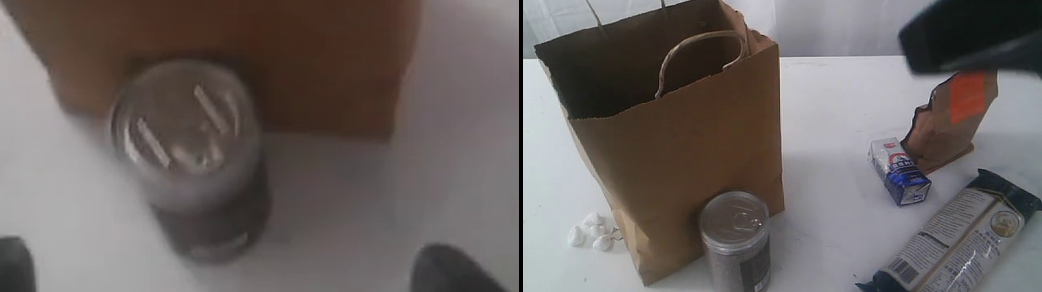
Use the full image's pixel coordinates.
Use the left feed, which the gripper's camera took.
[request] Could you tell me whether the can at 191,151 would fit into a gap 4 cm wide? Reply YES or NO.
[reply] NO
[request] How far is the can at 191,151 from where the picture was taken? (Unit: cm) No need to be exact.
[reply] 41 cm
